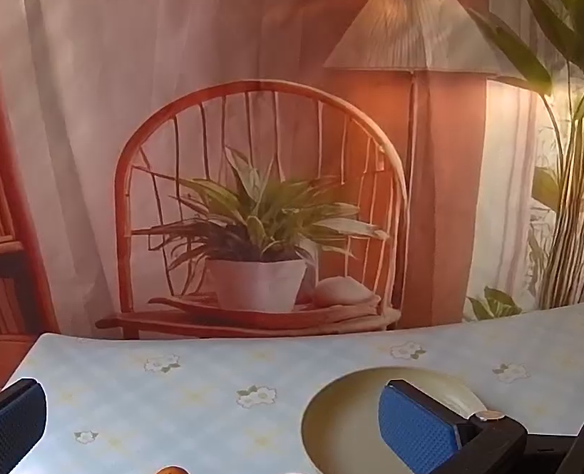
- distance from camera to the spot at x=190, y=401?
- It's 58 centimetres away.
- what is distance of the spot at x=405, y=189 to the camera
- I'd estimate 73 centimetres.
- If you stretched a string from the spot at x=258, y=333 straight to the spot at x=180, y=150, how long would it be?
- The distance is about 30 centimetres.
- How far from the camera would you say the spot at x=258, y=333 is?
- Looks like 80 centimetres.
- distance camera the spot at x=494, y=350
- It's roughly 65 centimetres from the lens.
